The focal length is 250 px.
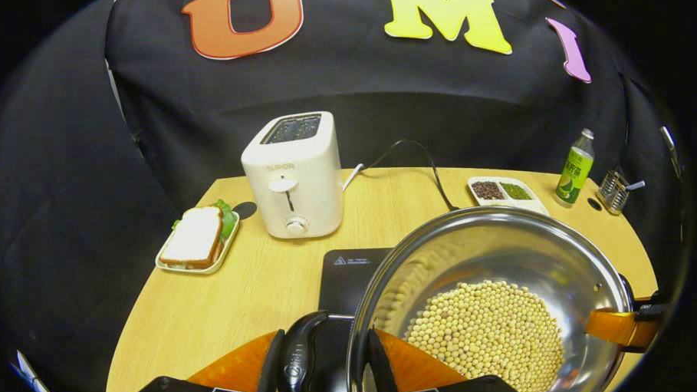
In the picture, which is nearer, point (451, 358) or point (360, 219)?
point (451, 358)

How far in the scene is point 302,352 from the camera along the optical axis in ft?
0.34

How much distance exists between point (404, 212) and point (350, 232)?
0.10 metres

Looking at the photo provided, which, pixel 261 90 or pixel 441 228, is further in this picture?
pixel 261 90

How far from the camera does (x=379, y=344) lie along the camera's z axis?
103mm

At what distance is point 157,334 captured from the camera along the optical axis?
0.20m

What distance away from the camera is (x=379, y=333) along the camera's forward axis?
117mm

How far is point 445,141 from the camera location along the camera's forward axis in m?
0.57

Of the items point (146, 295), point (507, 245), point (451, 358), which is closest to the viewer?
point (451, 358)

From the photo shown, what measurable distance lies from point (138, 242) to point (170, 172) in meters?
0.24

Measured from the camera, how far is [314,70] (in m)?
0.46

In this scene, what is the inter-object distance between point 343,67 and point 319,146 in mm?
308

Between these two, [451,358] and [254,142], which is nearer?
[451,358]

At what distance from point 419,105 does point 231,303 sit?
56.4cm

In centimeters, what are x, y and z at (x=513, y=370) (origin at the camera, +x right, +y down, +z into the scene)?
(14.5, 15.6, 11.7)

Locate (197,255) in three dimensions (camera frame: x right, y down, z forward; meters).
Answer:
(-0.211, 0.087, 0.287)

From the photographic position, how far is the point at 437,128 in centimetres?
55.1

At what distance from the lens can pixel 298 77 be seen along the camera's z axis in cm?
47.0

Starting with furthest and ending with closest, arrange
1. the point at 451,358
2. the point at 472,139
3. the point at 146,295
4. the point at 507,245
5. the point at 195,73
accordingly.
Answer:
the point at 472,139 > the point at 195,73 > the point at 146,295 > the point at 507,245 > the point at 451,358

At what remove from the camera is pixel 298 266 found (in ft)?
1.04

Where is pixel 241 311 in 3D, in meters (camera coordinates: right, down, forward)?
(-0.132, 0.159, 0.249)

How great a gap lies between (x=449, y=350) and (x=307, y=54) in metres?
0.59

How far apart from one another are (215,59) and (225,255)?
0.48m
